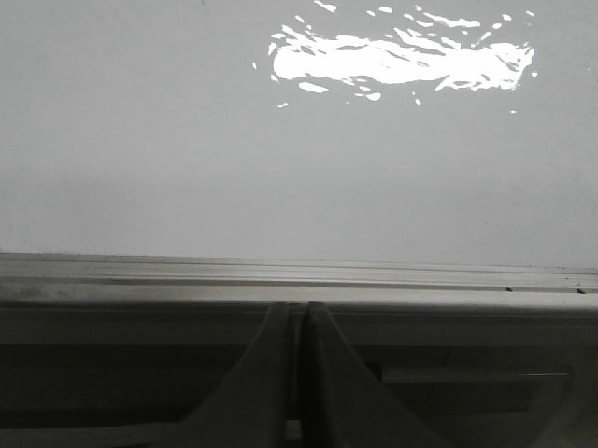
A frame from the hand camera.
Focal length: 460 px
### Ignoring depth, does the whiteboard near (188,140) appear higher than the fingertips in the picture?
Yes.

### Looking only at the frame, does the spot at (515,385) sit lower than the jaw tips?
Yes.

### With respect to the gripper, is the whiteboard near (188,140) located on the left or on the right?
Left.

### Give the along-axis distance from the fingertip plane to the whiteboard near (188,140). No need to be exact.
About 4 in.

